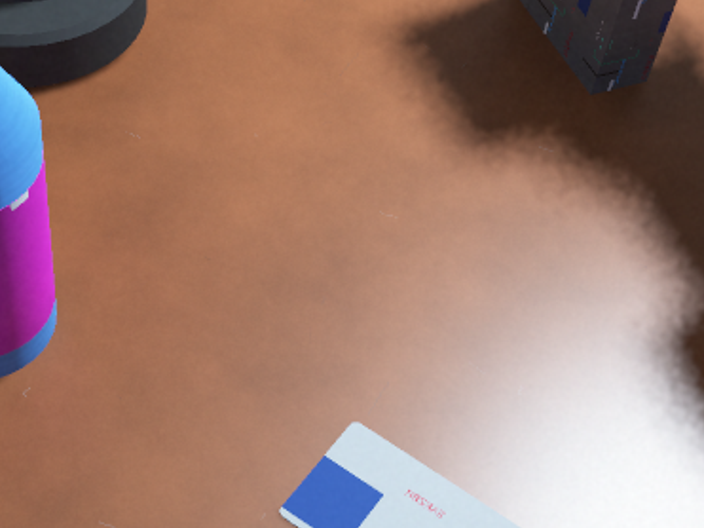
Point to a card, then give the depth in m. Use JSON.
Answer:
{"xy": [405, 527], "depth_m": 0.536}

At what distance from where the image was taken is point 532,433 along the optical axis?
22.46 inches

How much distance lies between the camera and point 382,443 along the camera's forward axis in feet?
1.833

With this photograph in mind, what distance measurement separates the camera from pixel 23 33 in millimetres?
639

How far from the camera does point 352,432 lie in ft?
1.839

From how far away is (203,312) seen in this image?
23.30 inches

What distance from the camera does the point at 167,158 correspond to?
64.7 centimetres
